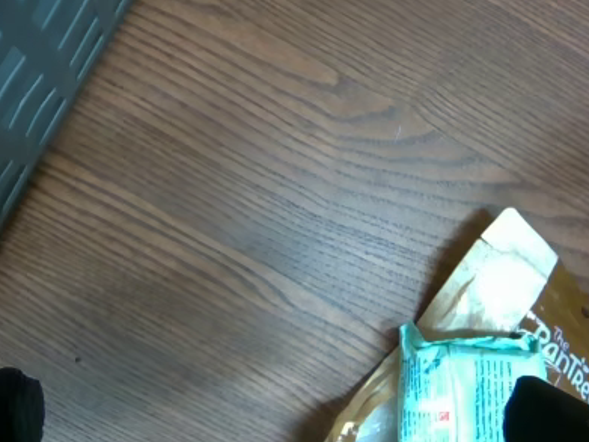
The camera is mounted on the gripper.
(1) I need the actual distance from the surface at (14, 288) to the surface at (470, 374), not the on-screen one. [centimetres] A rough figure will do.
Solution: 25 cm
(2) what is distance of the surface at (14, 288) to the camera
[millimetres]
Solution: 265 mm
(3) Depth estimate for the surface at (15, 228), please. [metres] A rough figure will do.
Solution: 0.27 m
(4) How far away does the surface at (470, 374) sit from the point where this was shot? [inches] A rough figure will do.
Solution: 10 in
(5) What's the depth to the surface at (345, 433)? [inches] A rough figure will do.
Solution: 10 in
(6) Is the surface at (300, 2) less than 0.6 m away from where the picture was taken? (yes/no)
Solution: yes
